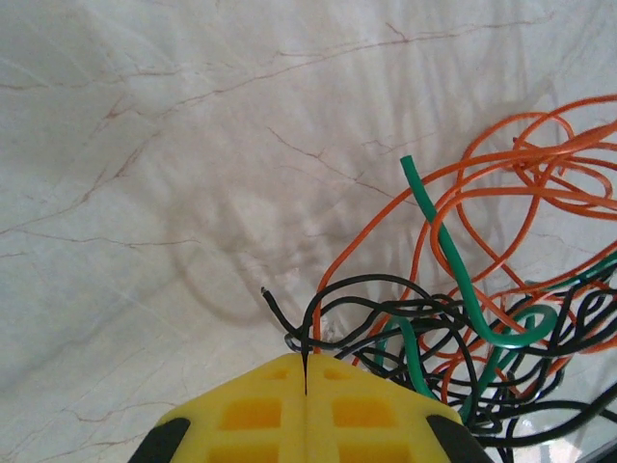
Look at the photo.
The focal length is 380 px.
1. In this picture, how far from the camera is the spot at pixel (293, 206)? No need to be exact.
102 millimeters
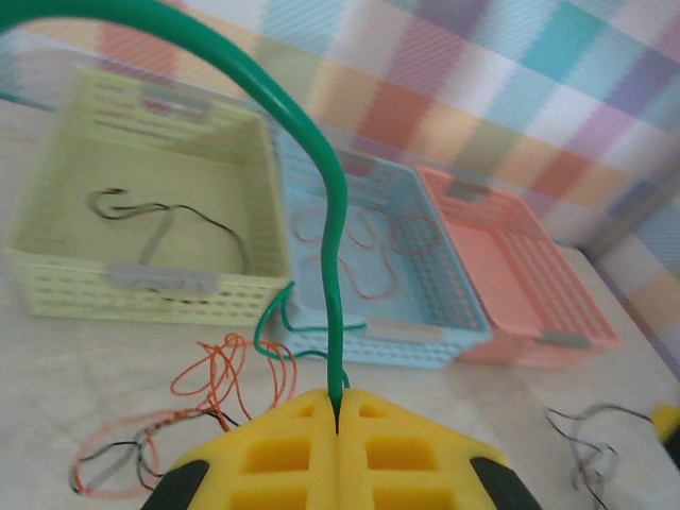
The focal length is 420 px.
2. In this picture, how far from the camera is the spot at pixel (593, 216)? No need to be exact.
837 millimeters
